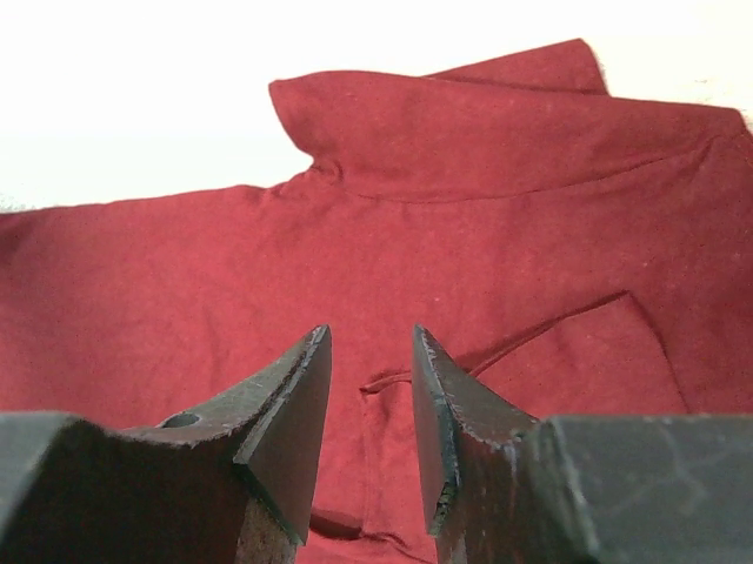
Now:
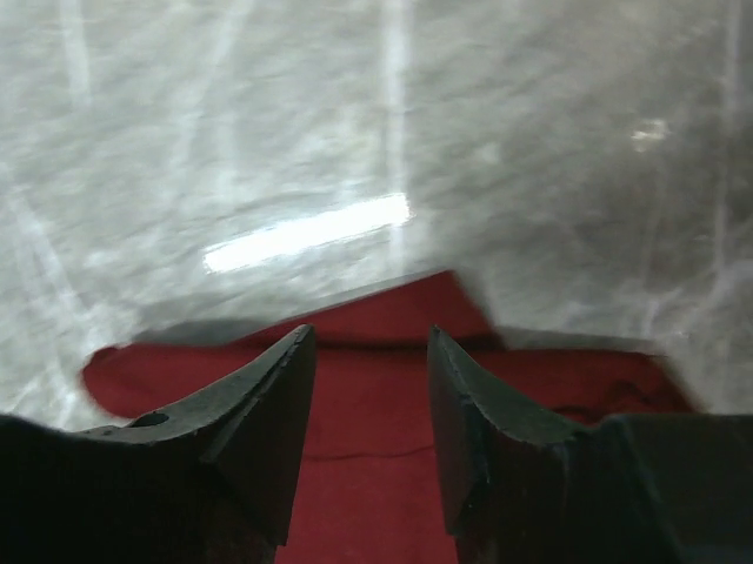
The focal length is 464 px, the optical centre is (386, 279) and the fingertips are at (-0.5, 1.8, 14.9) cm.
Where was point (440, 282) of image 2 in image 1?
[569, 45]
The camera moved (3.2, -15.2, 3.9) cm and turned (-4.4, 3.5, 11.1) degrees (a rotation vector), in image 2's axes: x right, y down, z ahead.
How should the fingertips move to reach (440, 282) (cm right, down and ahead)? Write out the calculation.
In image 1: (569, 45)
Lens distortion: small
Corrected for the turn = (569, 45) rotated by (4.4, -3.5, -11.1) degrees = (492, -26)
Shift in y = -26 - 282 = -308 px
Pixels from centre = -26 - 279 = -305 px
Depth = (focal length · move down - pixels from centre · move ahead) / shift = (464 · (-15.2) - (-305) · 3.9) / (-308) = (-7052.8 - (-1189.5)) / (-308) = -5863.3 / (-308) = 19.0 cm
Right of the camera = (x - centre x) · depth / focal length = (440 - 386) · 19.0 / 464 = 2.2 cm
Down from the camera = (y - centre y) · depth / focal length = (282 - 279) · 19.0 / 464 = 0.1 cm
From the fingertips = (right, down, depth) - fingertips = (2.2, 0.1, 19.0) - (-0.5, 1.8, 14.9) = (2.7, -1.7, 4.1) cm
If I closed now, would that point be between the fingertips? no
